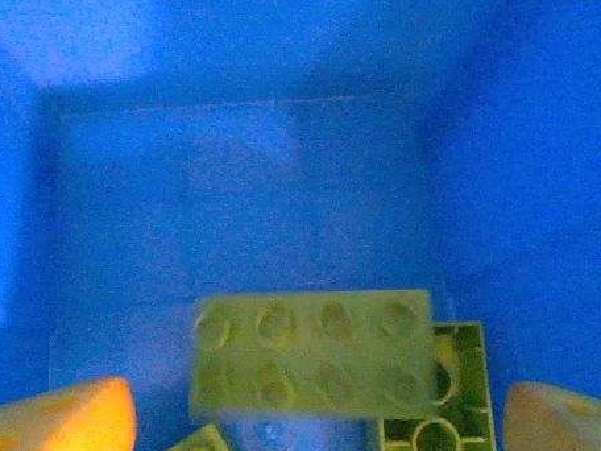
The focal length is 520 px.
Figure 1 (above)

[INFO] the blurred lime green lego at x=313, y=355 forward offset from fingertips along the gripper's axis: 37 mm
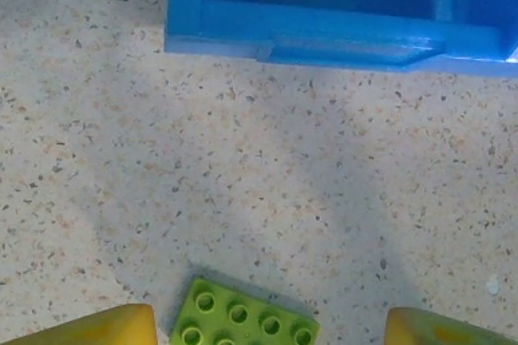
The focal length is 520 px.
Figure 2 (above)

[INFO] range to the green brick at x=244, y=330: 234 mm
